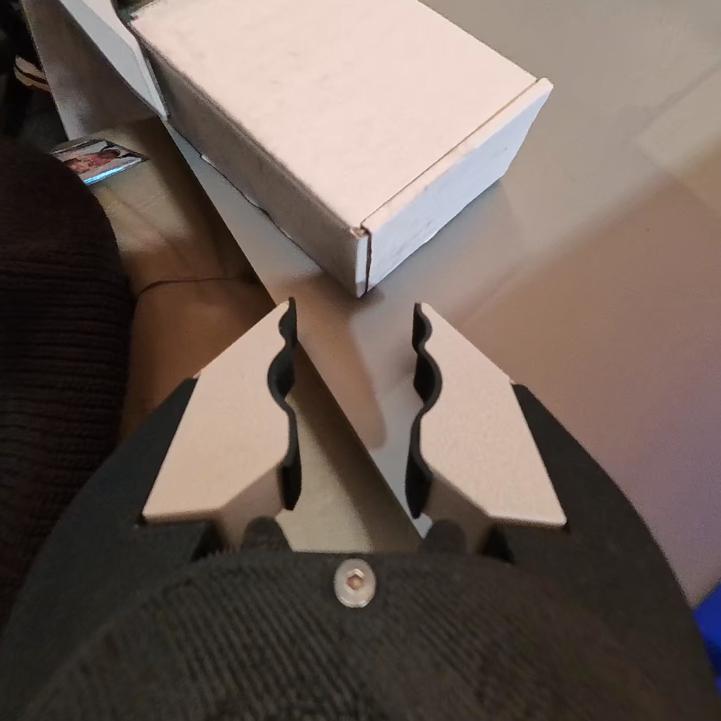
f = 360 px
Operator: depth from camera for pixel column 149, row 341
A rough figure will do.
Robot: 9 inches
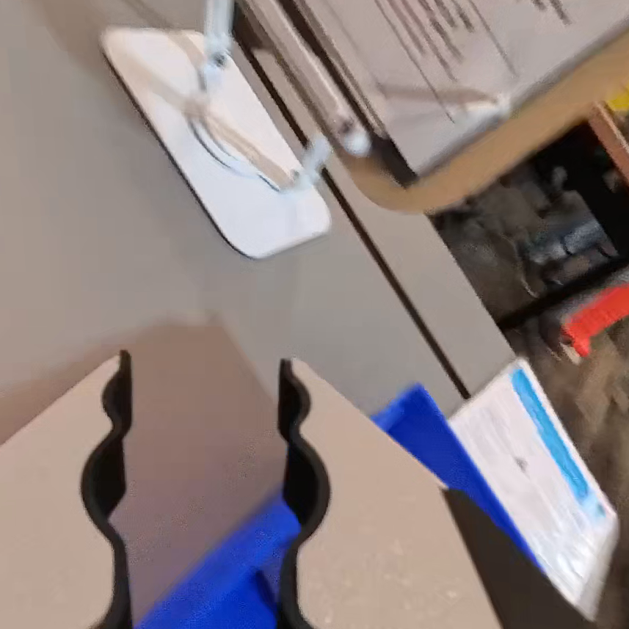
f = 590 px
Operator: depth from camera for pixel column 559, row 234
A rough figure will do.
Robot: 136 inches
